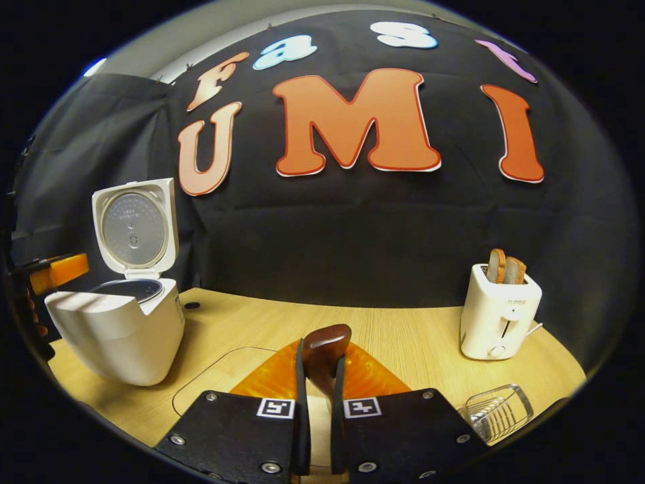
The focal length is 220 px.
The point at (444, 280) — depth?
[A] 231 mm
[B] 328 mm
[C] 465 mm
Answer: C
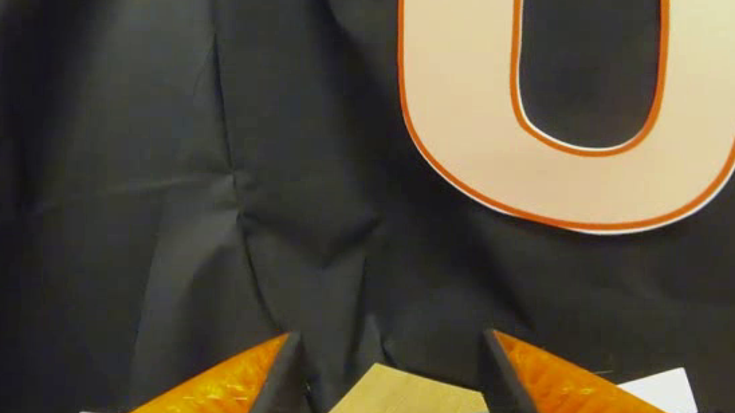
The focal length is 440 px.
The point at (417, 291) — depth?
[A] 471 mm
[B] 143 mm
[C] 260 mm
[D] 856 mm
Answer: A
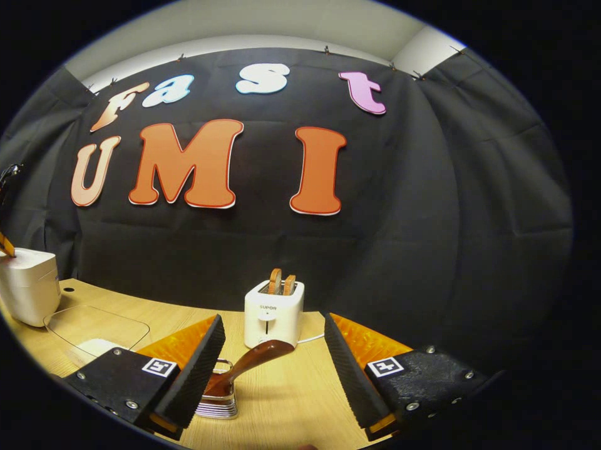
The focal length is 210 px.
The point at (183, 146) — depth?
[A] 497 mm
[B] 1040 mm
Answer: A
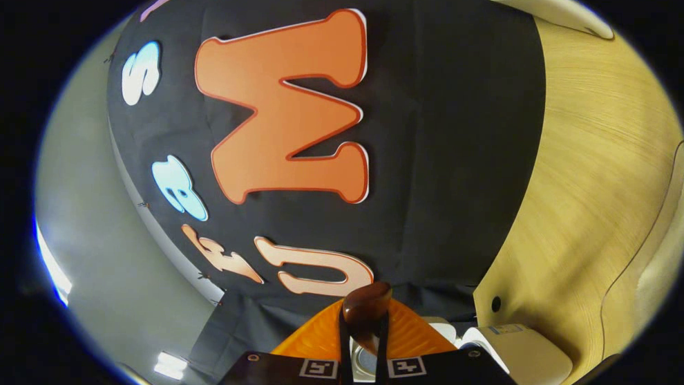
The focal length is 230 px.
The point at (288, 127) — depth?
[A] 344 mm
[B] 180 mm
[C] 94 mm
Answer: A
